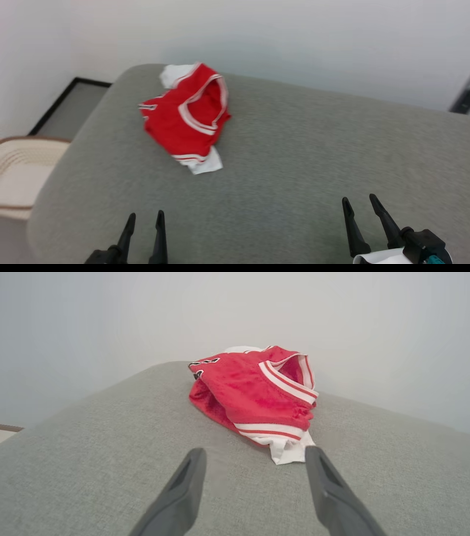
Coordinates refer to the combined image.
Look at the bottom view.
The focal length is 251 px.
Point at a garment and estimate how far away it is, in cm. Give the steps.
Location: (254, 394)
Opposite edges: (194, 405), (315, 405)
Size in pixels = 315 - 194 = 121 px
True size ~ 16.9 cm
Distance = focal length * true size / size in pixels = 251 * 16.9 / 121 = 35.1 cm
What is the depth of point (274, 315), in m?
0.628
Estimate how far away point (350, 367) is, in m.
0.653
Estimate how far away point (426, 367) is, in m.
0.617
